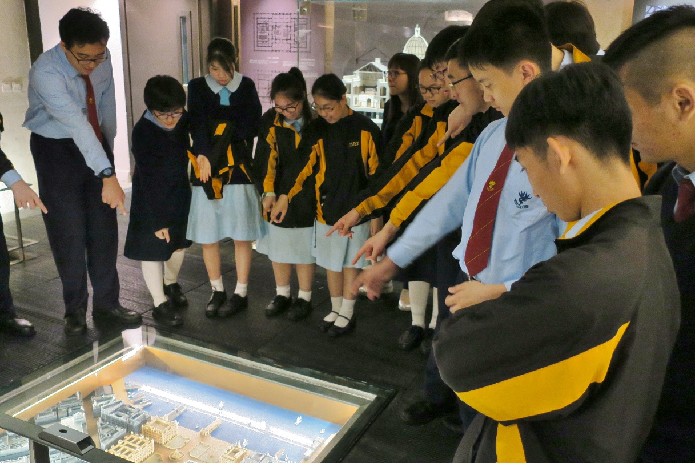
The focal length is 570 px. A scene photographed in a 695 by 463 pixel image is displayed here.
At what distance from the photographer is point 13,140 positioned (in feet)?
17.1

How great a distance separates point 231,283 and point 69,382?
5.49ft

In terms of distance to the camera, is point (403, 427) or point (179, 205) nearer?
point (403, 427)

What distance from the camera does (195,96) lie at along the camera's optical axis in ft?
10.8

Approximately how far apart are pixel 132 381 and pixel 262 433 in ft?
2.22

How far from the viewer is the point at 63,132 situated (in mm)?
2985

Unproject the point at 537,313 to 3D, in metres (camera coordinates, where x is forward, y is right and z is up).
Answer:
(0.79, 0.26, -0.11)

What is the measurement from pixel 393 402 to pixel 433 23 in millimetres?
2430

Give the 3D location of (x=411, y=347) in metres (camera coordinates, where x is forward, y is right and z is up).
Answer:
(3.11, 0.35, -0.63)

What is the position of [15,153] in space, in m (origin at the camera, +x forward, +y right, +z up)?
(5.21, -3.03, 0.71)

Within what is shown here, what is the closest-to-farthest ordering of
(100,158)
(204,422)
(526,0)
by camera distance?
1. (526,0)
2. (204,422)
3. (100,158)

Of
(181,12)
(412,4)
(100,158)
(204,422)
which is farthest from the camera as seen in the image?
(181,12)

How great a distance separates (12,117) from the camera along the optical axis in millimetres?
5162

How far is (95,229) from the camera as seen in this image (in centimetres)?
324

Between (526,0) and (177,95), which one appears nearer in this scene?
(526,0)

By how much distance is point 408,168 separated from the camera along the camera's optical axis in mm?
2608

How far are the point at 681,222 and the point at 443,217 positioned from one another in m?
0.77

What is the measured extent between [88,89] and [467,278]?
234 cm

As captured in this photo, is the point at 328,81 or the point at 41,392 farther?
the point at 328,81

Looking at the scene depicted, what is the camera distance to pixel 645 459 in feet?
3.52

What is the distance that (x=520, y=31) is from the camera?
1.46m

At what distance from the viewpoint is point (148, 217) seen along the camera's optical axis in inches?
126

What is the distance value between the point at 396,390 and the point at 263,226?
136 cm
